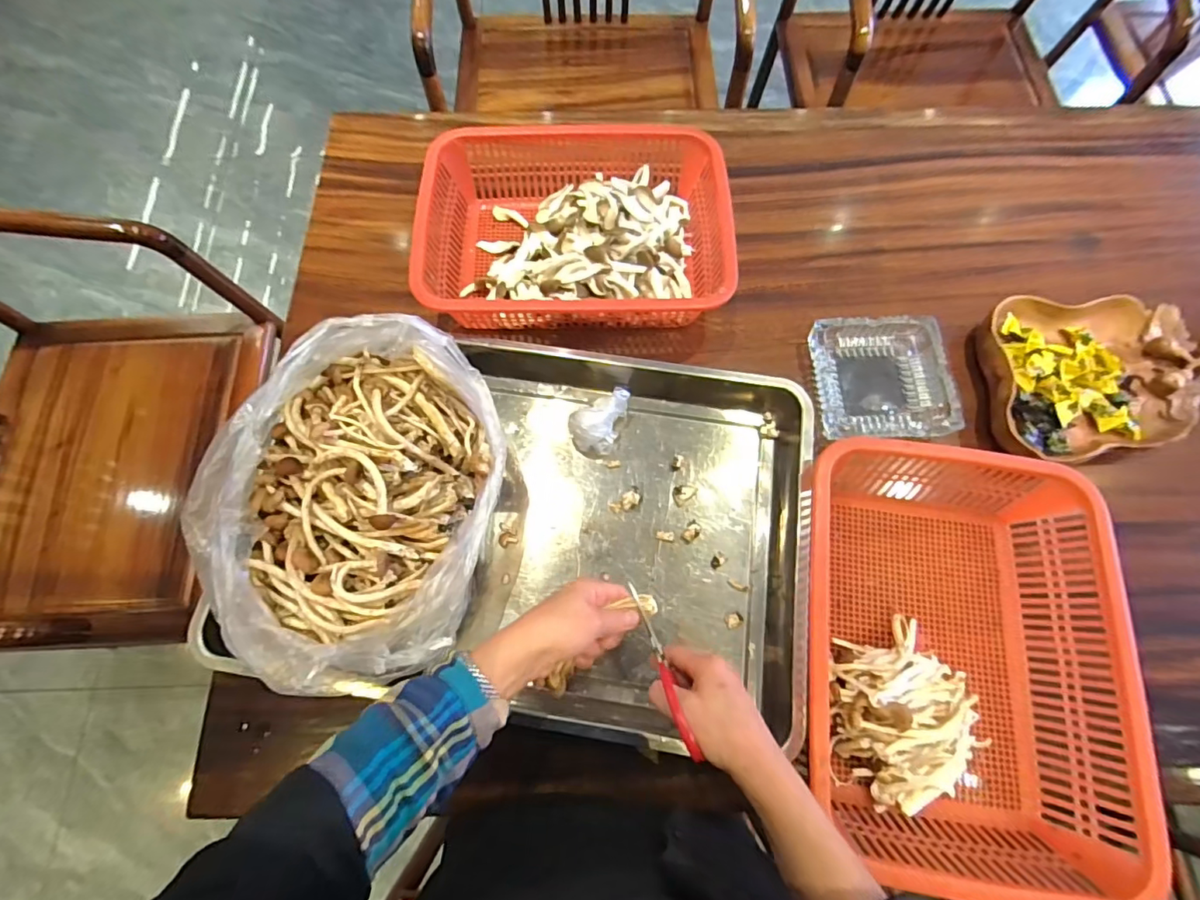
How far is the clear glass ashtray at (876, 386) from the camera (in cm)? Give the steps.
Edges: (813, 381), (955, 381)
Real size ≈ 17.1 cm
Size in the image = 955 - 813 = 142 px
Focal length ≈ 520 px
Distance = focal length · real size / size in the image = 520 · 17.1 / 142 = 62.6 cm
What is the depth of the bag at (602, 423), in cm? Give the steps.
Edges: (568, 431), (630, 395)
Real size ≈ 8.3 cm
Size in the image = √((630 - 568)² + (431 - 395)²) = 72 px
Distance = focal length · real size / size in the image = 520 · 8.3 / 72 = 59.9 cm
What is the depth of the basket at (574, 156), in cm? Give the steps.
Edges: (411, 227), (735, 227)
Real size ≈ 41.8 cm
Size in the image = 735 - 411 = 324 px
Distance = focal length · real size / size in the image = 520 · 41.8 / 324 = 67.1 cm
